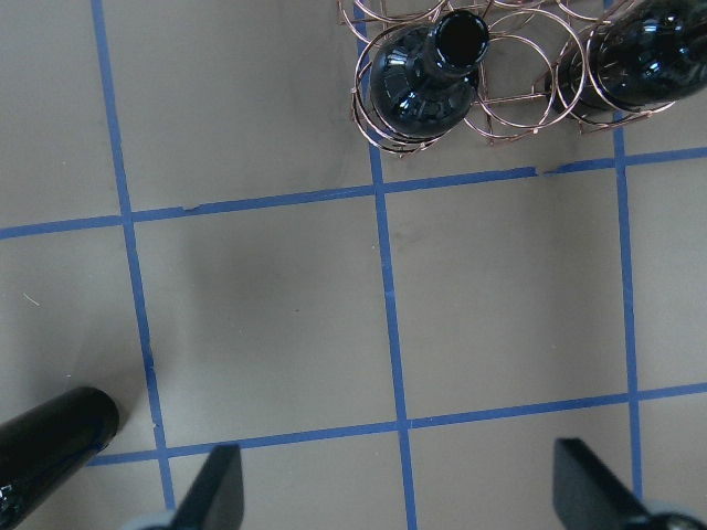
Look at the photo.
### How far off is the point at (436,130) from whoever took this picture in centimeters?
Roughly 33.9 centimetres.

### I'd like the distance from the camera to the point at (136,112). (Unit: centimeters)
Depth: 48.2 centimetres.

### What is the distance between the camera and the point at (196,211) in centimeters?
Depth: 49.4 centimetres.

### Estimate the camera's range to the point at (377,231). (Unit: centimeters)
The depth is 50.1 centimetres.

### Check whether the distance from the camera to the point at (541,108) exceeds 97 centimetres.
No

### Tell me how far into the scene the point at (102,400) sits, measured from the camera. (Unit: centimeters)
It's 49.6 centimetres away.

### depth of the point at (324,357)
(Unit: centimeters)
Around 51.3 centimetres.

### The point at (196,211) from the point at (102,400), distance in centimeters?
That's roughly 20.6 centimetres.

